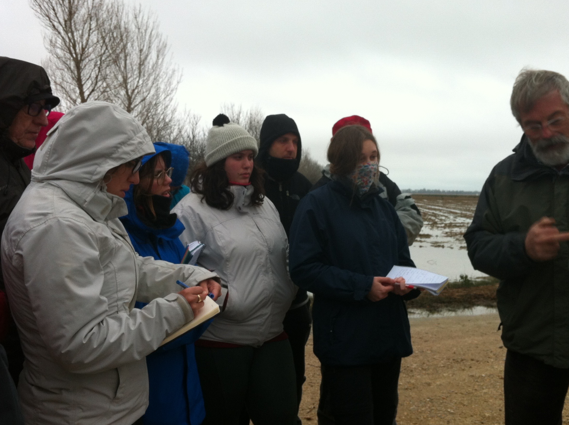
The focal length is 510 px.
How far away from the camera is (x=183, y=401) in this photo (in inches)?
88.1

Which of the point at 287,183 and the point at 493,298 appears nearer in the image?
the point at 287,183

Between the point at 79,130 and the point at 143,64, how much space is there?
14.8 m

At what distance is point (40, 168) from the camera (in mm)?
1808

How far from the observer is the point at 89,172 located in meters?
1.79

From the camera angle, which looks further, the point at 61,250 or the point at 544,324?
the point at 544,324

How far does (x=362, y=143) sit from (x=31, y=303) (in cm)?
180

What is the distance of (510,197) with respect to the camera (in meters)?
2.56

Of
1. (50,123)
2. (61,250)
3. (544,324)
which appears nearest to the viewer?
(61,250)

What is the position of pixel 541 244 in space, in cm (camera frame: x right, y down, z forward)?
(112, 14, 221)

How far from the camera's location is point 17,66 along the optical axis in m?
2.50

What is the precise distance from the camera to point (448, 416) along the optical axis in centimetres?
401

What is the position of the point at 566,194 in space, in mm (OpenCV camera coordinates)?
(1314, -86, 2371)

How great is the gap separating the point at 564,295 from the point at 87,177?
210 centimetres

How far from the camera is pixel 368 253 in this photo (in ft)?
8.81

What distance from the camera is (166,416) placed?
217 cm

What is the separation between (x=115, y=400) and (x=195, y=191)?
138 cm

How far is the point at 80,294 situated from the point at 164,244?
922 millimetres

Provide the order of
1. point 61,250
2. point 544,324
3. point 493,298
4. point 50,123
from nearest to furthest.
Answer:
point 61,250 → point 544,324 → point 50,123 → point 493,298

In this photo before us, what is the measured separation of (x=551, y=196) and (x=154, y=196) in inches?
73.8

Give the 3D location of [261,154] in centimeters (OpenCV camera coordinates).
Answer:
(-16, -41, 362)

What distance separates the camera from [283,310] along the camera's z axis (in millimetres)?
2773

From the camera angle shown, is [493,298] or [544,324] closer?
[544,324]
